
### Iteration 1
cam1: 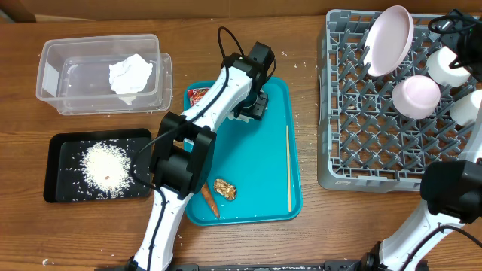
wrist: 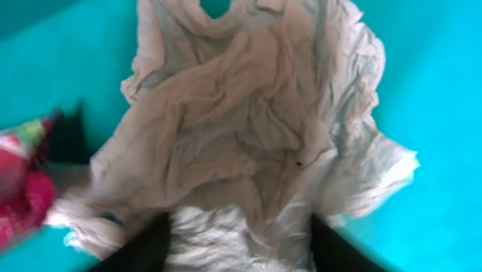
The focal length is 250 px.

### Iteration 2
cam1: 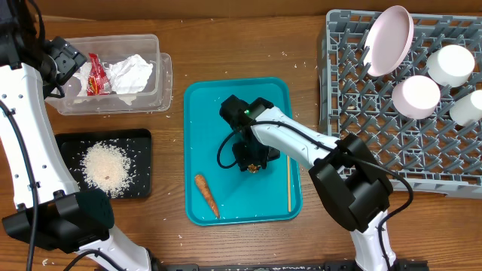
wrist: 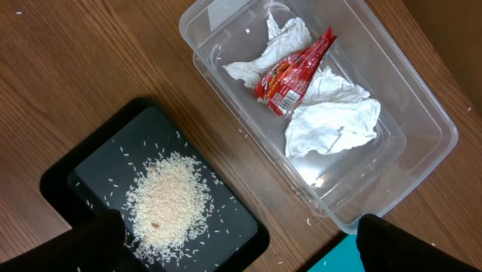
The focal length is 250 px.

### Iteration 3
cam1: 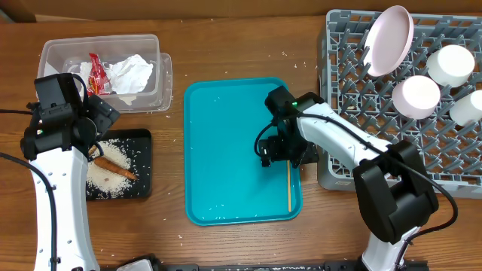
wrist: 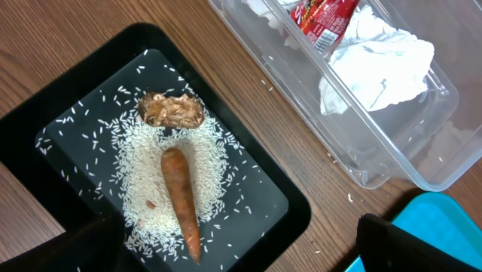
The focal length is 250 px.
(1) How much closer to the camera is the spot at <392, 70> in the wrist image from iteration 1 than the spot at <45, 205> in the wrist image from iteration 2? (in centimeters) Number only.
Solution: 26.4
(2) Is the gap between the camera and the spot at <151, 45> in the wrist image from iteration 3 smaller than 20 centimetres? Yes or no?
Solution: no
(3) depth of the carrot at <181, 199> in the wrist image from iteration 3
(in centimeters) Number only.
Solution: 24.6
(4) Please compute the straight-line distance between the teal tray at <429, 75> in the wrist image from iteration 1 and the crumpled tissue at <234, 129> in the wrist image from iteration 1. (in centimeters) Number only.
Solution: 6.8
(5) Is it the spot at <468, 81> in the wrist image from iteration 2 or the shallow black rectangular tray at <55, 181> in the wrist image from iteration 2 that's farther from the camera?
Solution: spot at <468, 81> in the wrist image from iteration 2
